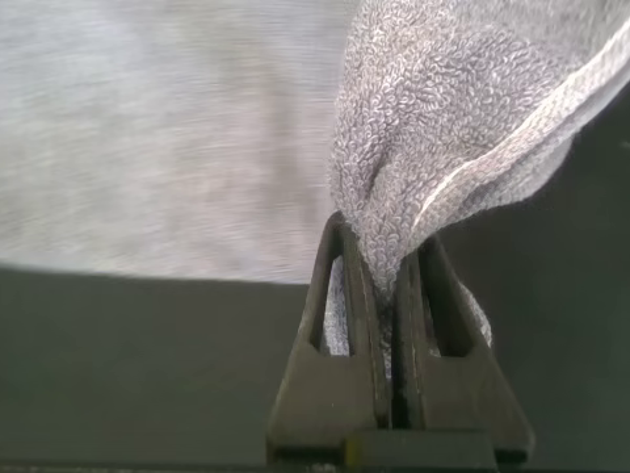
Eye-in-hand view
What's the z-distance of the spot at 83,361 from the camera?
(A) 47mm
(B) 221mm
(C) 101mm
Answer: B
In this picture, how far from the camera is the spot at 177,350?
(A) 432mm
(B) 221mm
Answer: B
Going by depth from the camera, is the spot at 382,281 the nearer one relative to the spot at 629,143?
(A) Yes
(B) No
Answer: A
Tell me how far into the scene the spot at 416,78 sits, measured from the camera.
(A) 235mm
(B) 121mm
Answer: B
